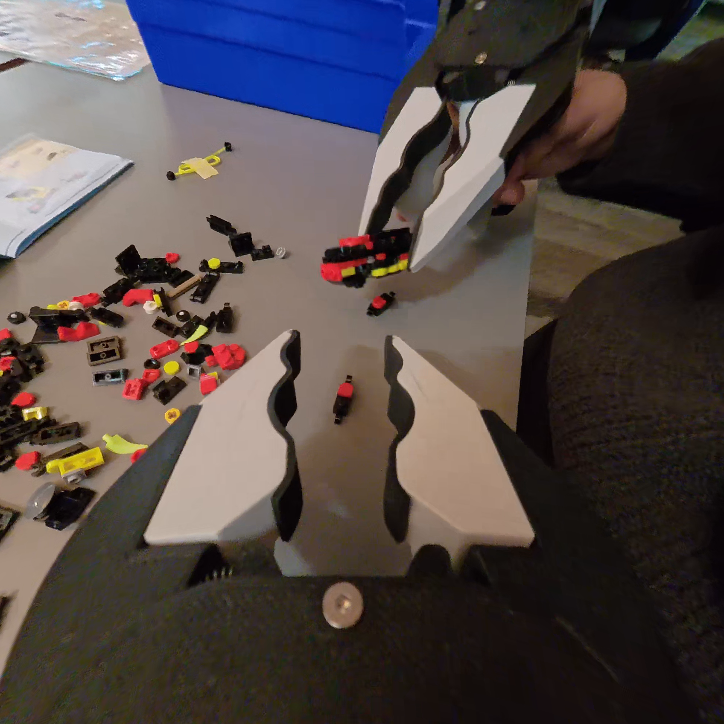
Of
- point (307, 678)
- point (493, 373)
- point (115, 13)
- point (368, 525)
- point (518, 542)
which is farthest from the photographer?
point (115, 13)

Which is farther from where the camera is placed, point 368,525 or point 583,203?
point 583,203

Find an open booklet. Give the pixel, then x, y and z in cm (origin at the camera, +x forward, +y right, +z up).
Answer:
(14,195), at (25.5, -26.6, 12.6)

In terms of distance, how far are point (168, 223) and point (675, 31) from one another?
256.4 cm

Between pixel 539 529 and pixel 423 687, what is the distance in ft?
0.117

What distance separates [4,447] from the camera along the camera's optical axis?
0.156 m

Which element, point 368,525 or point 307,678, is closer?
point 307,678

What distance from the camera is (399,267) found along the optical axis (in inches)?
7.14

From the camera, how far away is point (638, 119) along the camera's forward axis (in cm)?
26.7

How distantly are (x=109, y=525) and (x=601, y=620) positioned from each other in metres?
0.084

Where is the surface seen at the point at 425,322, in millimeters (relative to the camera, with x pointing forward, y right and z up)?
(237, 43, 26)

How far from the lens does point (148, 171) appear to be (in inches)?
11.73

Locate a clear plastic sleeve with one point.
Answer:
(50,27)

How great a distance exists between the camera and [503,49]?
184 mm

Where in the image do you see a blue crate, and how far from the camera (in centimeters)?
(276, 36), 32.8 centimeters

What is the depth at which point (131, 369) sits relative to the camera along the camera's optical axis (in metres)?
0.191

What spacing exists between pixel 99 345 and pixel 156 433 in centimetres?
7.0

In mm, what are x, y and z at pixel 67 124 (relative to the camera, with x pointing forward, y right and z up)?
(325, -284, 227)

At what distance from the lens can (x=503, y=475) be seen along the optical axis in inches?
2.98

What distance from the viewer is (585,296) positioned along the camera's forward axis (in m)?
0.233

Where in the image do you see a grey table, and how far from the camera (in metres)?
(316,191), 0.309 metres
